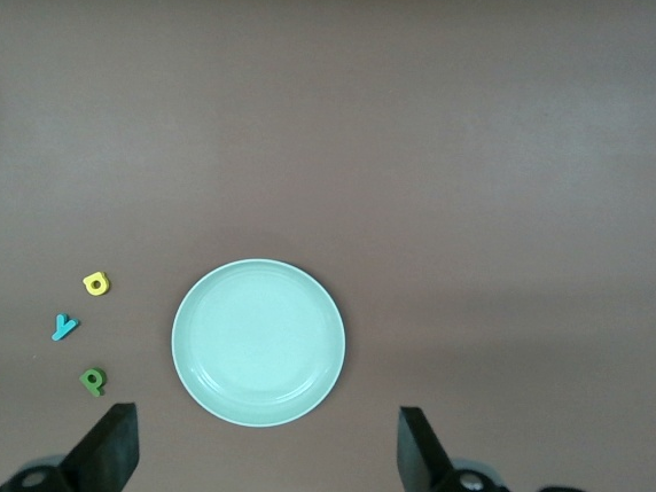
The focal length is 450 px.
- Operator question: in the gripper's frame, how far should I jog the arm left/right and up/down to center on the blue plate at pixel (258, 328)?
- left: 36 mm / down: 69 mm
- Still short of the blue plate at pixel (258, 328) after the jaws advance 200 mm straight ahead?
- yes
